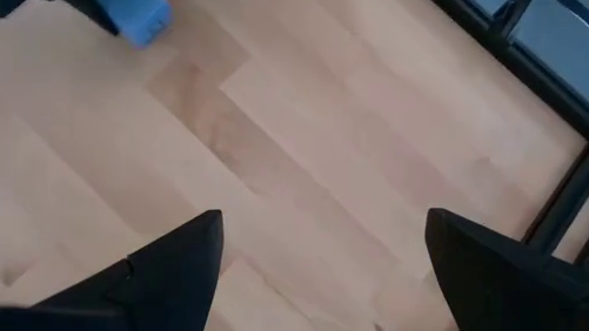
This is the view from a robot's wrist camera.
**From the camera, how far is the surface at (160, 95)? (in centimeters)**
34.8 centimeters

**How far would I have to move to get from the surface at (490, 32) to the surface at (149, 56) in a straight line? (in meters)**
0.347 meters

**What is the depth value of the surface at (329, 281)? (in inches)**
13.2 inches

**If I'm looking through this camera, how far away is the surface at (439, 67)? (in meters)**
0.399 meters

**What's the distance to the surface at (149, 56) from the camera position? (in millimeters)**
354 millimeters

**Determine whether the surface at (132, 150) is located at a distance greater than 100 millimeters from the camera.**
yes

